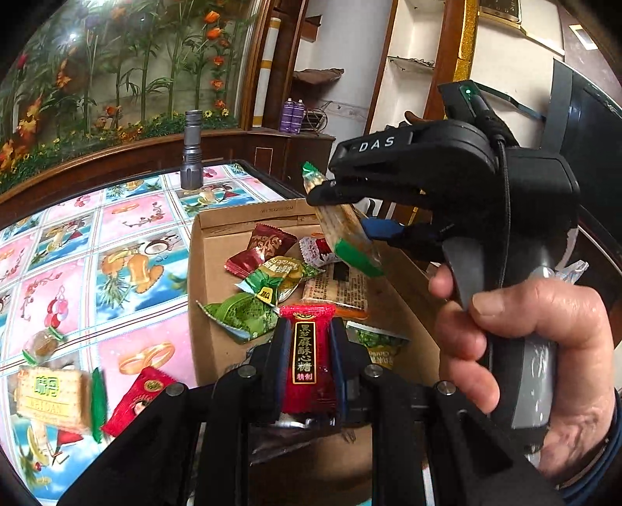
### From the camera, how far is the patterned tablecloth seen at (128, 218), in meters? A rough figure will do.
0.29 meters

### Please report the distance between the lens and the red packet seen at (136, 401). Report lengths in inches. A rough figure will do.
4 inches

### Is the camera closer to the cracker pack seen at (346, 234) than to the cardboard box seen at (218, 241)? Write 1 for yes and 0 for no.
1

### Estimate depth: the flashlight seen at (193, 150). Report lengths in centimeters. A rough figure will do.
37 centimeters

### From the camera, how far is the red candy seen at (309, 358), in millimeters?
100 millimeters

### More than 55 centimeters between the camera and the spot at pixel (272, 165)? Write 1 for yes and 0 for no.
1

